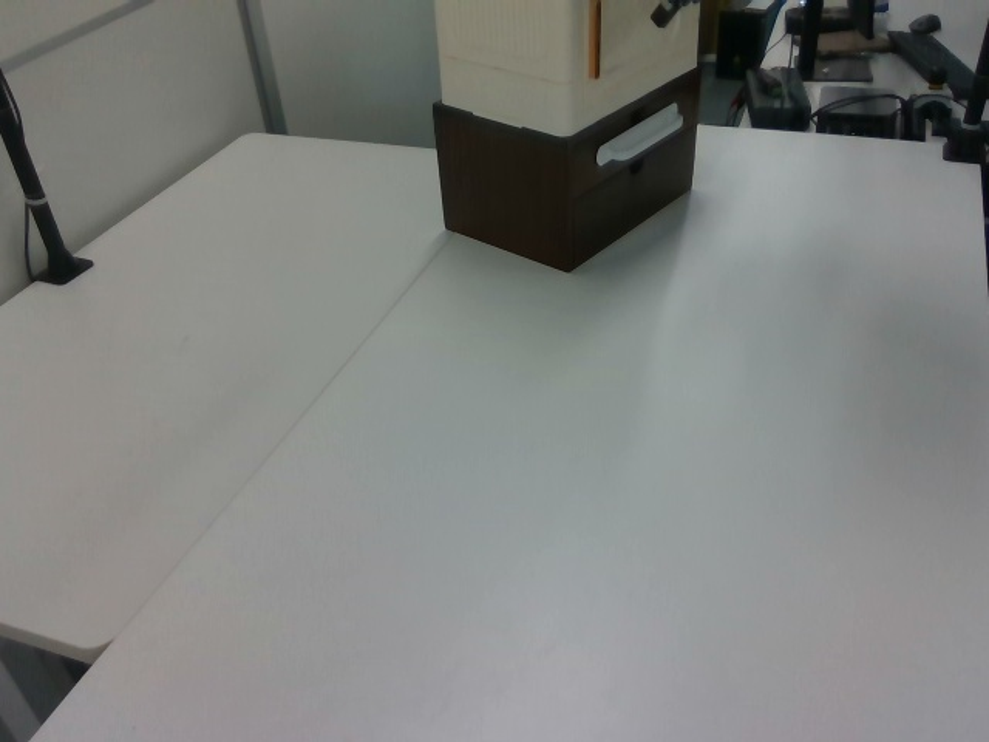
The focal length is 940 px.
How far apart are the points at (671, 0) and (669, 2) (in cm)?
1.8
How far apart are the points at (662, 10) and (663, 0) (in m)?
0.011
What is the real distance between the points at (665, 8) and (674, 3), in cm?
1.3
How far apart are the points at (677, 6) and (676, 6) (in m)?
0.004
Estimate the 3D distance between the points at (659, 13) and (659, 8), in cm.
0.6
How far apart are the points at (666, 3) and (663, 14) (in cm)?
1.4
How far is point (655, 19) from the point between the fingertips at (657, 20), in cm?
0.7
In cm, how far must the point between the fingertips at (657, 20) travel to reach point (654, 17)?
0.8
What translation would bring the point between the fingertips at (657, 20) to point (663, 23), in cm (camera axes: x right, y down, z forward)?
0.7, 0.6, -0.6
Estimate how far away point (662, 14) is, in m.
1.241
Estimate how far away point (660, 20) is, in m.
1.253
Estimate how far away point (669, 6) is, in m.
1.234
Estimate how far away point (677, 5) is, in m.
1.233
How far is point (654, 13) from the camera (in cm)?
124.9
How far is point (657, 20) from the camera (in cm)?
125.0
